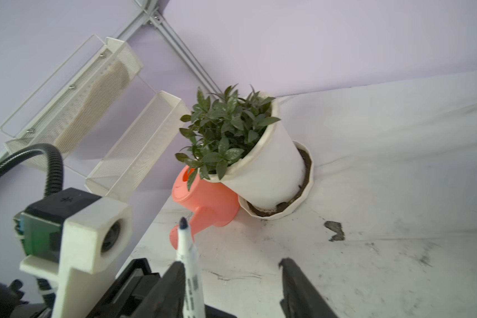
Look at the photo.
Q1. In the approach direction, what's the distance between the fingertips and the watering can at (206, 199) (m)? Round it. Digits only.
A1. 0.23

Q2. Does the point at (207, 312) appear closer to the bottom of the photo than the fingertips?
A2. yes

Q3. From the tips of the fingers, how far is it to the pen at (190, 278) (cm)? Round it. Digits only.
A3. 3

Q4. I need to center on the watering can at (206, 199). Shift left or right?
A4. left

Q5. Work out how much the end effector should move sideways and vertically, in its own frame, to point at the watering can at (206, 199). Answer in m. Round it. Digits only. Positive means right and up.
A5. [-0.05, -0.13]

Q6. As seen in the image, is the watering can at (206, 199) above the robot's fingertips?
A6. yes

